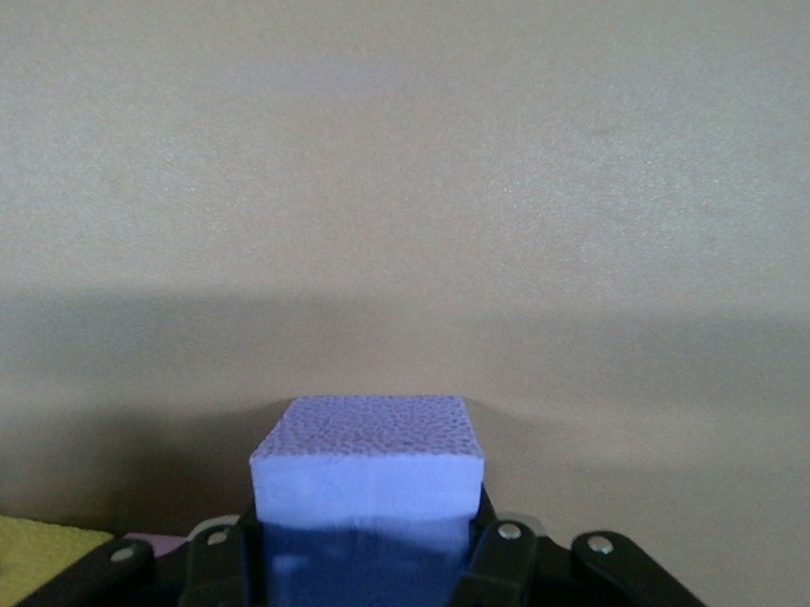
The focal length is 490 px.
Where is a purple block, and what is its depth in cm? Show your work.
Pixel: (367, 481)
Opposite edges: (256, 501), (477, 501)
Apparent span = 477 - 256 = 221 px
Actual span ≈ 5.4 cm
Distance = focal length · actual span / apparent span = 490 · 5.4 / 221 = 12.0 cm
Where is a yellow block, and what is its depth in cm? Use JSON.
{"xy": [34, 549], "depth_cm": 17.1}
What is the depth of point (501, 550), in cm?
10.6
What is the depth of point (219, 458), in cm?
17.8
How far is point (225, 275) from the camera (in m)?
0.171
